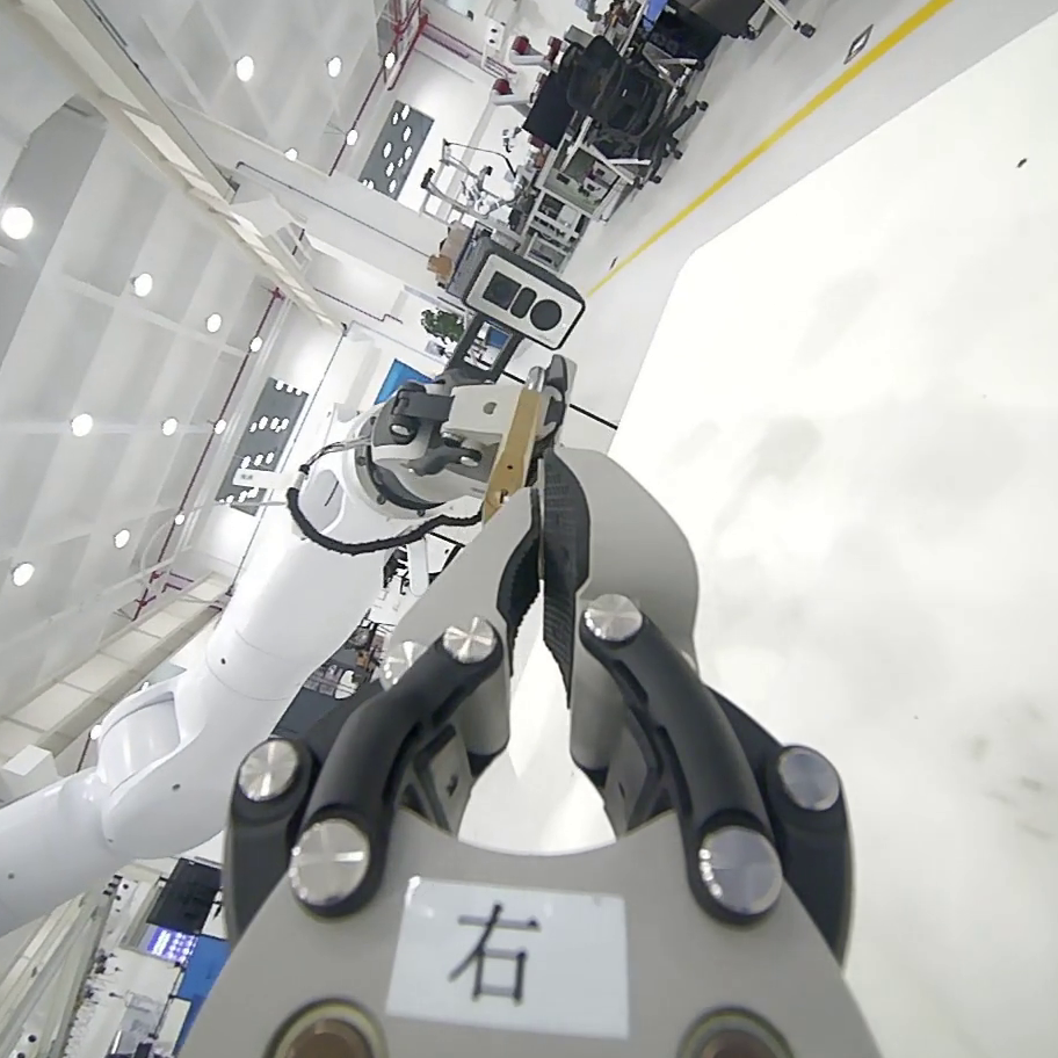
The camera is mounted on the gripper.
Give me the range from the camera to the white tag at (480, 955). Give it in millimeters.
56mm.
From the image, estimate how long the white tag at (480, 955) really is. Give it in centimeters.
2.5cm.
